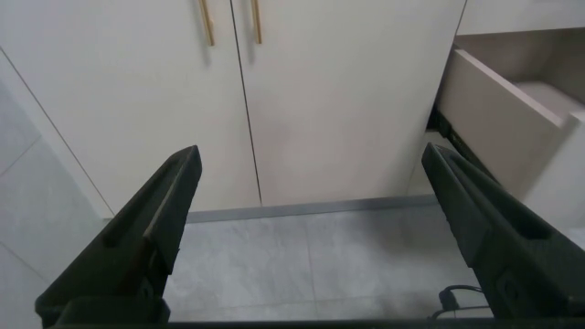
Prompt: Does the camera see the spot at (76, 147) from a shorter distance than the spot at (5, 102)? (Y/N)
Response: N

